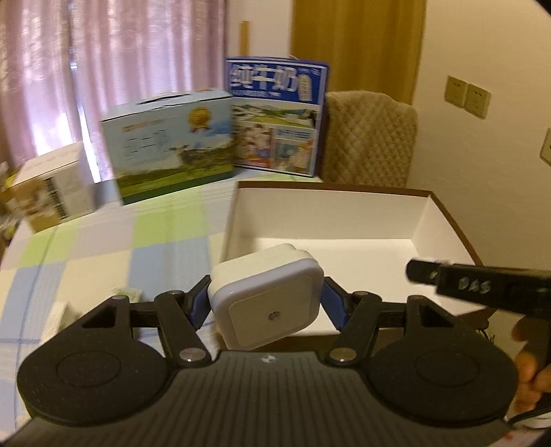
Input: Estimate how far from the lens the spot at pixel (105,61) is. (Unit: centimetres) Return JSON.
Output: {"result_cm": 96.7}
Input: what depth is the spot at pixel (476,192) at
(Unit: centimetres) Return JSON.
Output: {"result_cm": 61.5}
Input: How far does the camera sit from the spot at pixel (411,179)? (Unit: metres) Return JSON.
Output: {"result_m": 0.888}
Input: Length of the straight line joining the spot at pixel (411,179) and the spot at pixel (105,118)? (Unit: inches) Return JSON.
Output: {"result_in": 39.3}
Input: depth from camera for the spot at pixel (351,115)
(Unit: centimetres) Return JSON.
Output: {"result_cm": 67.9}
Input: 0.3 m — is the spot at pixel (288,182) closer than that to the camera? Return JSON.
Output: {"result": false}
